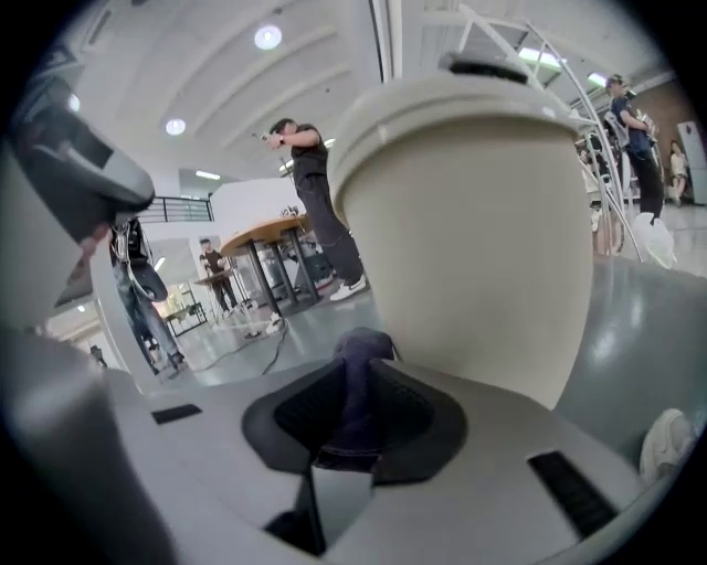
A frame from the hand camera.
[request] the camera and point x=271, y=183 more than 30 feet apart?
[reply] no
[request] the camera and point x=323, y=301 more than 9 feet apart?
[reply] no
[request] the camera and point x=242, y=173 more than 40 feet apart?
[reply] no
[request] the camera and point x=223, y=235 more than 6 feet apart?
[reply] yes
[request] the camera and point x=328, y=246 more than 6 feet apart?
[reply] no
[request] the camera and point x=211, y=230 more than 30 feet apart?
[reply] no
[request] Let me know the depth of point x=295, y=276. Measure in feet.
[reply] approximately 7.2 feet
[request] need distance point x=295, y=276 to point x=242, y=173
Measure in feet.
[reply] approximately 21.7 feet
